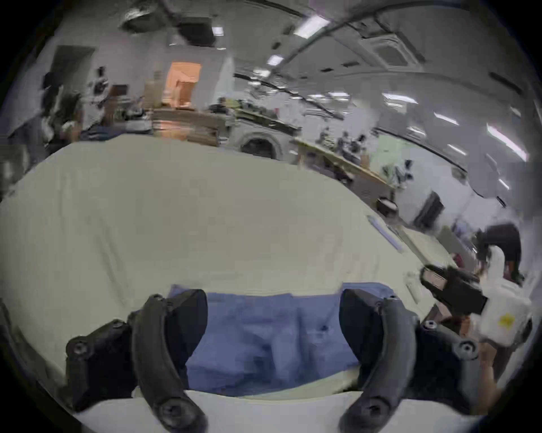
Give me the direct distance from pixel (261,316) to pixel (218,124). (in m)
1.549
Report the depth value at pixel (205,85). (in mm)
4069
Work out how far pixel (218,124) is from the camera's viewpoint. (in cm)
128.6
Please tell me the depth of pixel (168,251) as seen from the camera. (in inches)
9.4
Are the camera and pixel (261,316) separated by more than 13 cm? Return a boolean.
True
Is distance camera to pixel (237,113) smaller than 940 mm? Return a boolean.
False
